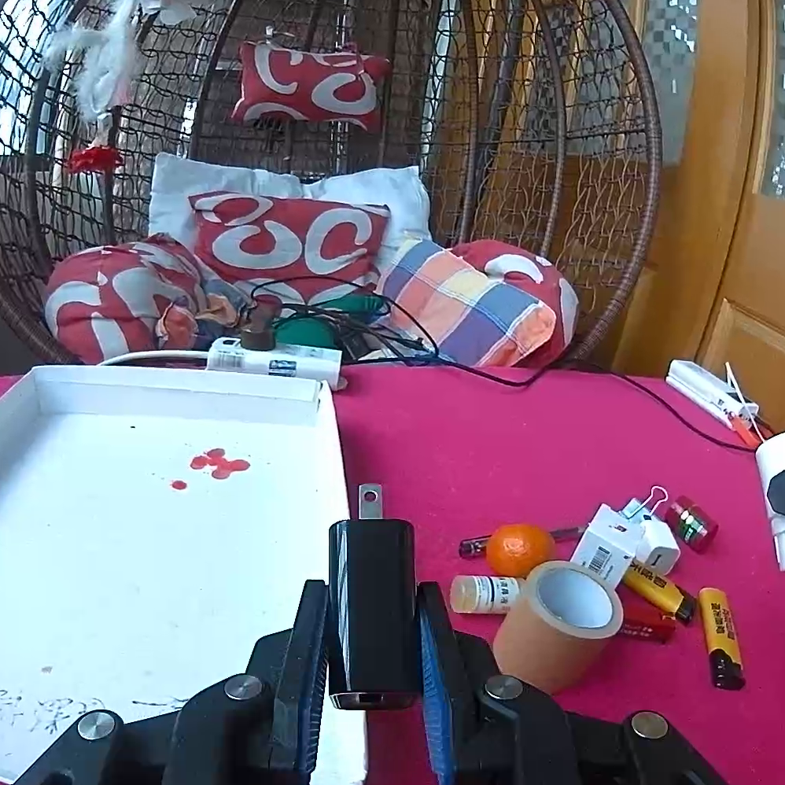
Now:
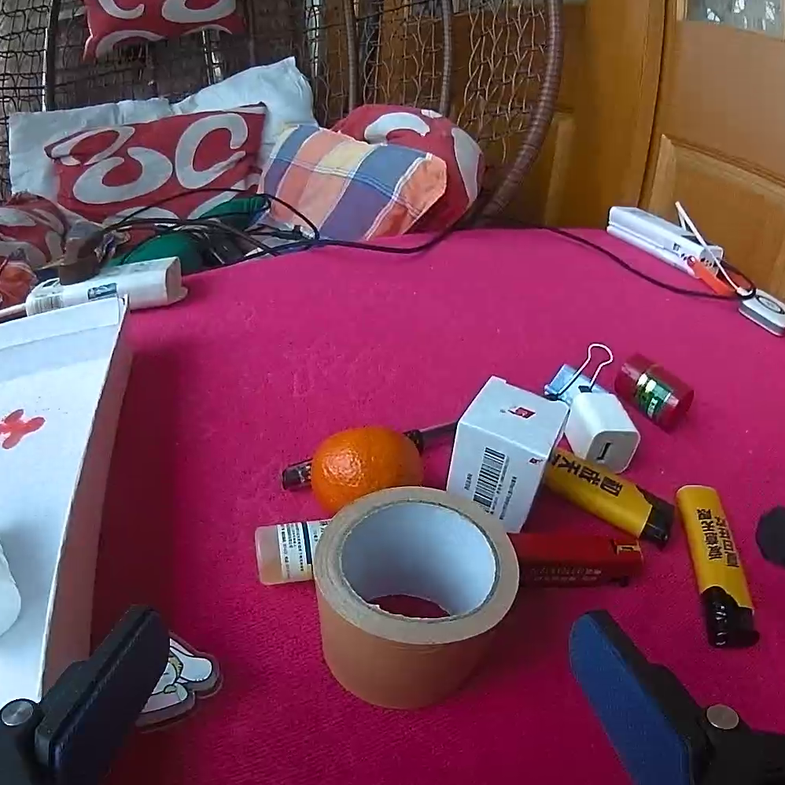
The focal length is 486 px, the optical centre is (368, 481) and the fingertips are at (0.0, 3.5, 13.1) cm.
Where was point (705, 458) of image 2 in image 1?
[721, 572]
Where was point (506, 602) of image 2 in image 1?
[616, 627]
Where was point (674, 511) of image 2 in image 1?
[697, 603]
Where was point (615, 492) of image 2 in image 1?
[662, 586]
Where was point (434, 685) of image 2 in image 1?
[568, 675]
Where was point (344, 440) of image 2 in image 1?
[516, 529]
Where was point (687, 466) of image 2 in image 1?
[708, 576]
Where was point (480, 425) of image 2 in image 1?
[598, 533]
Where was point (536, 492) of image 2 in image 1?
[621, 578]
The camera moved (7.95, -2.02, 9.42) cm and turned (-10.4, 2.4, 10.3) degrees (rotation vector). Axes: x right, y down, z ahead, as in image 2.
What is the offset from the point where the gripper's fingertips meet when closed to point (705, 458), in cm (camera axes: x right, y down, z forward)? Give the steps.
Same point in image 1: (721, 572)
Lens distortion: too large to triangulate
Depth by eye ≈ 21.9 cm
Right of the camera ≈ 18.5 cm
Down from the camera ≈ -1.3 cm
Offset = (right, down, depth) - fingertips = (18.5, -1.3, 21.9) - (0.0, 3.5, 13.1) = (18.5, -4.8, 8.8) cm
Between the fingers? no
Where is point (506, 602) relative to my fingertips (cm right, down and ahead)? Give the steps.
Same point in image 1: (616, 627)
Lens distortion: too large to triangulate
Depth by eye ≈ 11.1 cm
Right of the camera ≈ 3.3 cm
Down from the camera ≈ 2.9 cm
Offset = (right, down, depth) - fingertips = (3.3, 2.9, 11.1) - (0.0, 3.5, 13.1) = (3.3, -0.6, -2.0) cm
Between the fingers? maybe
